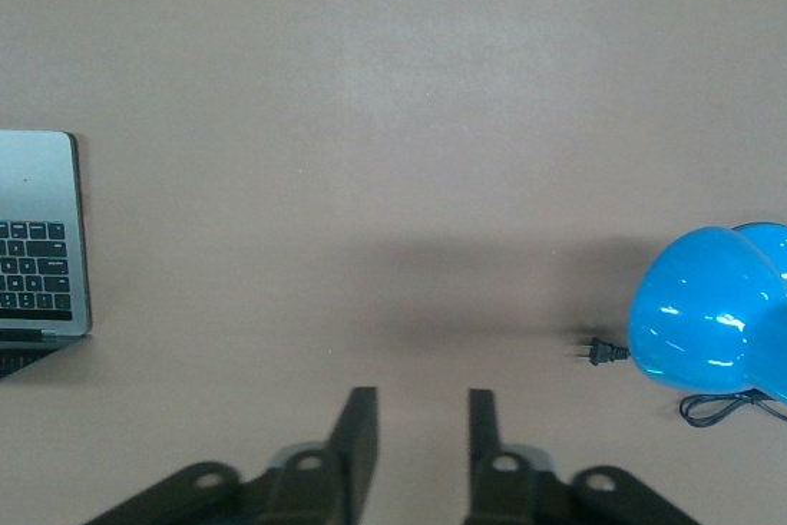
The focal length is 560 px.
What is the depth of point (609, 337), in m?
0.584
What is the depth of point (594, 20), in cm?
53.3
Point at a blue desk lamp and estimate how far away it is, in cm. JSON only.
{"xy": [731, 306], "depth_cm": 33.3}
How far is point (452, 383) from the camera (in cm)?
59.3
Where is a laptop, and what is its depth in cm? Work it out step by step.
Location: (43, 248)
Opposite edges: (45, 131), (45, 355)
Size in the image = 355 - 131 = 224 px
Real size ≈ 22.0 cm
Depth = focal length × real size / size in the image = 560 × 22.0 / 224 = 55.0 cm
